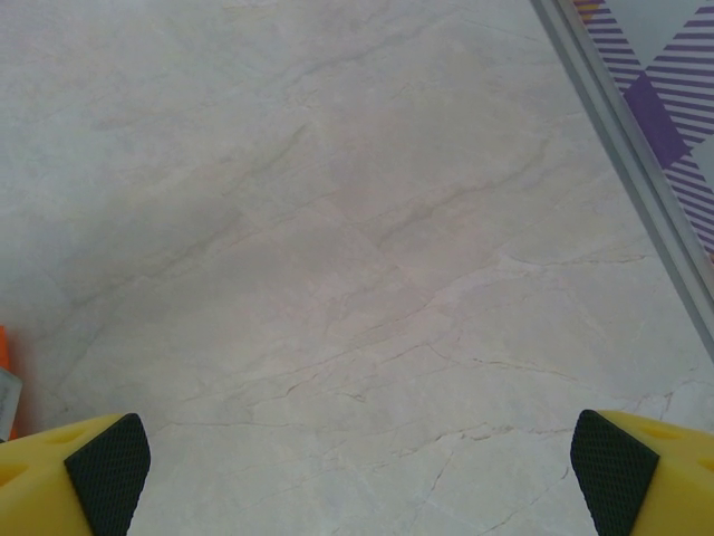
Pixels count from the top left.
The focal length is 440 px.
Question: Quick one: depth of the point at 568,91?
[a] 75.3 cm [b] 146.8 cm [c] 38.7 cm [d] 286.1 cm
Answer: [c]

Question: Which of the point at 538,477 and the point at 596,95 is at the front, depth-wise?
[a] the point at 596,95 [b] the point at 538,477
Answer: [b]

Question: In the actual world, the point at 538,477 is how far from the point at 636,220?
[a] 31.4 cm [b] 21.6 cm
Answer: [b]

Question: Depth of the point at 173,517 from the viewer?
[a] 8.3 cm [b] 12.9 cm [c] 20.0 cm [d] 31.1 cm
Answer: [d]

